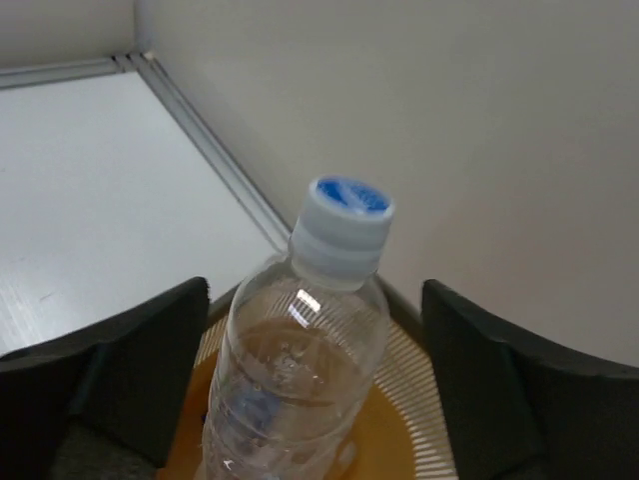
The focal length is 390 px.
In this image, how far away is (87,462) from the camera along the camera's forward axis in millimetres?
78

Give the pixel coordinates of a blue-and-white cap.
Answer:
(341, 234)

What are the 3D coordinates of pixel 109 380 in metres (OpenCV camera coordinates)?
(-0.047, 0.031, 0.084)

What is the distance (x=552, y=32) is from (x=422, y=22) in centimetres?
12.5

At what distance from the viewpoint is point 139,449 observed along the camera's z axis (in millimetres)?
97

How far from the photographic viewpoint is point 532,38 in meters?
0.335

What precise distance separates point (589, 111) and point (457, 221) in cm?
17.2

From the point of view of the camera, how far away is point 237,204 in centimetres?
69.6

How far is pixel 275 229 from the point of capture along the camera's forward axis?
696 mm

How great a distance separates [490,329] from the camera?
0.093 meters

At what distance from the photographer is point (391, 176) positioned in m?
0.501

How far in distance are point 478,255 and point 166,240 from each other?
0.453 metres

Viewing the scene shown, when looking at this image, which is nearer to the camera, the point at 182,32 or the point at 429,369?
the point at 429,369

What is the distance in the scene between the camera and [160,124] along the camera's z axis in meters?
0.724

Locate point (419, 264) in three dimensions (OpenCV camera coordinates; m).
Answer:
(0.122, 0.037, 0.526)

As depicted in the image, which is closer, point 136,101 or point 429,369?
point 429,369

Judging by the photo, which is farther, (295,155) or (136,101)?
(136,101)

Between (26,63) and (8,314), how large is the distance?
1.642 feet
